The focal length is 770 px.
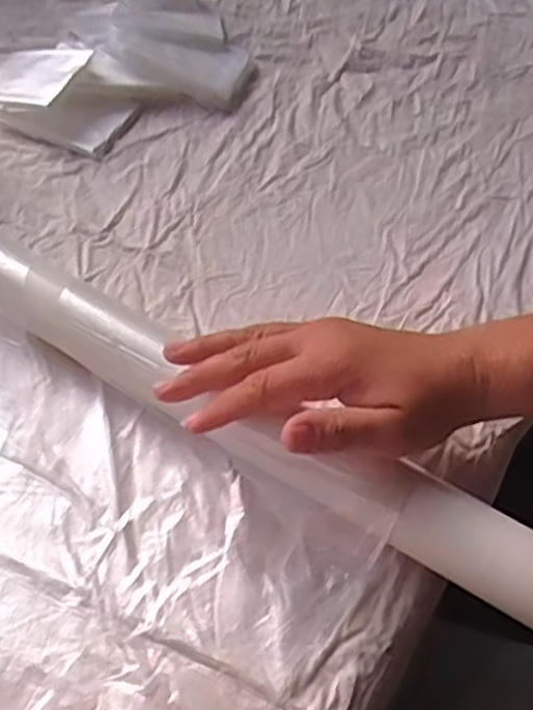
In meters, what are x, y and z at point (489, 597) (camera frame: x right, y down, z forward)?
(0.103, 0.112, 0.350)

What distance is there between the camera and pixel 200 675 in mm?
341

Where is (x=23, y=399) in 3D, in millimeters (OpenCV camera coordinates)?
(-134, 25, 423)

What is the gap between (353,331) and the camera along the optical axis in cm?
36.2

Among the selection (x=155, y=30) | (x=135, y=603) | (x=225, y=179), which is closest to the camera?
(x=135, y=603)

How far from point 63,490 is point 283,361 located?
137 millimetres

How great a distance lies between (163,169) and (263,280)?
12.2 cm

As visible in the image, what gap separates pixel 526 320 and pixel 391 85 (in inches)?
11.81

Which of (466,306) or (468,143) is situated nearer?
(466,306)

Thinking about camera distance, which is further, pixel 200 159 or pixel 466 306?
pixel 200 159

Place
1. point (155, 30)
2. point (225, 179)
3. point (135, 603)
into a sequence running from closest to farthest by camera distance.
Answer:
point (135, 603), point (225, 179), point (155, 30)

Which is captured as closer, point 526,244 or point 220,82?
point 526,244

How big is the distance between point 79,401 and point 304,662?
7.23 inches

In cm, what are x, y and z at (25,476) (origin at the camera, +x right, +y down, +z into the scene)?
(-12.5, 6.3, 39.8)

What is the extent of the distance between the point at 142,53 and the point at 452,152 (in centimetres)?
23.8

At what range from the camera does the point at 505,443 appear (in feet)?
1.369

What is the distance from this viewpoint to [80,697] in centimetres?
33.4

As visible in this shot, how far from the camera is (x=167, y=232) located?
1.642 feet

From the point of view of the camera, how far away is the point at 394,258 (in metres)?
0.493

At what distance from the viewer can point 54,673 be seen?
1.116 feet

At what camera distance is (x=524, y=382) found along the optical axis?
0.356m

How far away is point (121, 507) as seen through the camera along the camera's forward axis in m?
0.389

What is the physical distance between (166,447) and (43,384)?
8.1 centimetres
